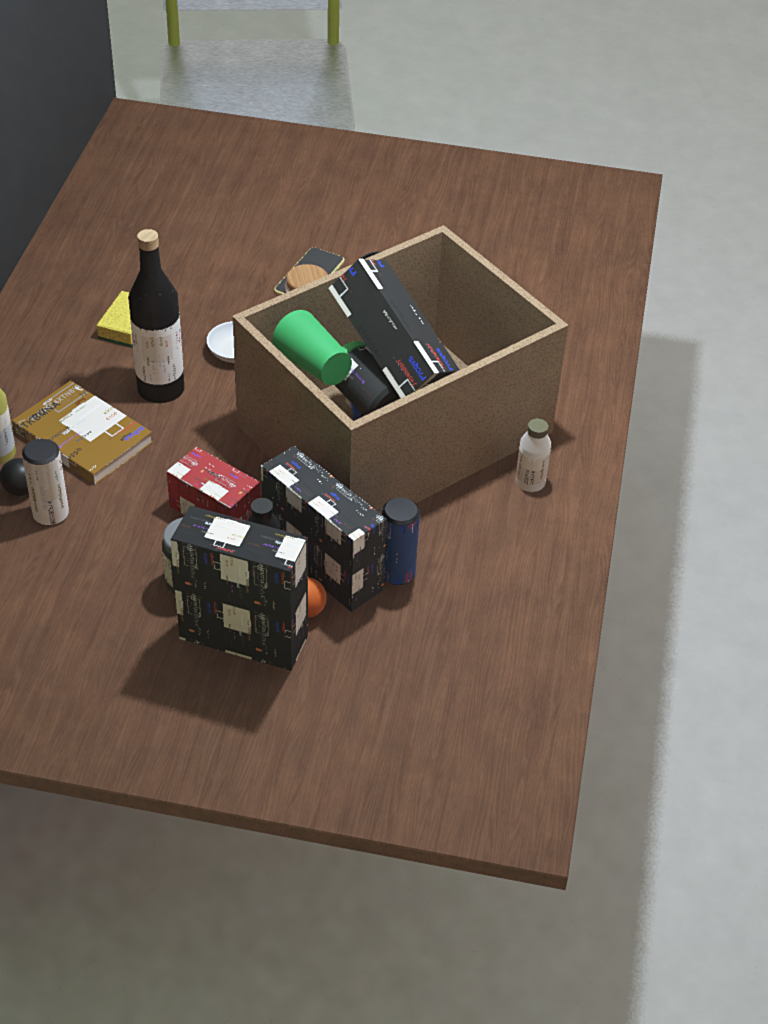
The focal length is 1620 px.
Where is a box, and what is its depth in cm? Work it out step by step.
Pixel: (328, 526)
Opposite edges: (261, 474), (383, 578)
Span in the image = √((383 - 261)² + (578 - 474)²) = 160 px
Real span ≈ 22.7 cm
Depth = focal length · real span / span in the image = 1620 · 22.7 / 160 = 229.8 cm
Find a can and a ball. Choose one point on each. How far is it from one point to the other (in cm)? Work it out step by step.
Can: pixel (401, 540), depth ≈ 226.4 cm
Ball: pixel (14, 477), depth ≈ 239.5 cm
Difference across the image ≈ 57.8 cm
Depth difference = 239.5 - 226.4 = 13.1 cm
Distance = √(difference across the image² + depth difference²) = √(57.8² + 13.1²) = 59.3 cm
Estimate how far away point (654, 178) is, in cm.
307.0
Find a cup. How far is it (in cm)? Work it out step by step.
Pixel: (311, 347)
Opposite edges: (282, 319), (342, 379)
Span in the image = √((342 - 282)² + (379 - 319)²) = 85 px
Real span ≈ 12.9 cm
Depth = focal length · real span / span in the image = 1620 · 12.9 / 85 = 245.9 cm
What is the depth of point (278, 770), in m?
2.108
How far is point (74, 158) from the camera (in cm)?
302.7
